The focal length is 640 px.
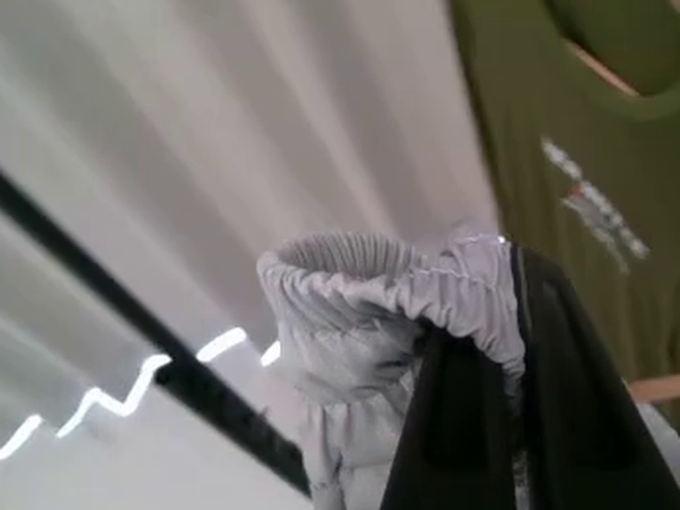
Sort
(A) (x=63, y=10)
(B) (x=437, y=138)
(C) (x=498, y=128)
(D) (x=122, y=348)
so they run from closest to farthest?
1. (C) (x=498, y=128)
2. (A) (x=63, y=10)
3. (B) (x=437, y=138)
4. (D) (x=122, y=348)

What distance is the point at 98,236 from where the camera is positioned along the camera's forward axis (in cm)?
131.5

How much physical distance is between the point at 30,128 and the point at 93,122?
9.1cm

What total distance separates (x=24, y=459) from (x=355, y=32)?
4.310 ft

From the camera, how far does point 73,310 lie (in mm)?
1482

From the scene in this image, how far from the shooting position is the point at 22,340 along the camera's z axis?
4.842 feet

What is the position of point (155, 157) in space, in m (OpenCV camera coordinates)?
(-0.327, -0.175, 1.243)

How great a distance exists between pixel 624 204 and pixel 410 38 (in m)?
0.728

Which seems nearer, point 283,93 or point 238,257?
point 283,93

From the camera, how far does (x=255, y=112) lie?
1193 mm

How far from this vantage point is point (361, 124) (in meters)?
1.224

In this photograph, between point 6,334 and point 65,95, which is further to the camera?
point 6,334

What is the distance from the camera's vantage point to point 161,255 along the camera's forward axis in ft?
4.389

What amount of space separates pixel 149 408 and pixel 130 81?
82.3 cm

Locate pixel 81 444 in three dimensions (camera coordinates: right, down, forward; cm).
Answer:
(-61.5, 46.0, 163.6)

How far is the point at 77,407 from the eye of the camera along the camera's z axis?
1660 millimetres

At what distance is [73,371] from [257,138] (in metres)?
0.751

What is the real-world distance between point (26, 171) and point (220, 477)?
0.717m

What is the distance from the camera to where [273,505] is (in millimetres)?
1325

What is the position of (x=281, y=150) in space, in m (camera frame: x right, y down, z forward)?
(-0.104, -0.197, 1.255)

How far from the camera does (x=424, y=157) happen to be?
1300 mm

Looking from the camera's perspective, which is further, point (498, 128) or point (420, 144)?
point (420, 144)

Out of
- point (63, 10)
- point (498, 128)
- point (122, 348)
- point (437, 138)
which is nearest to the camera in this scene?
point (498, 128)
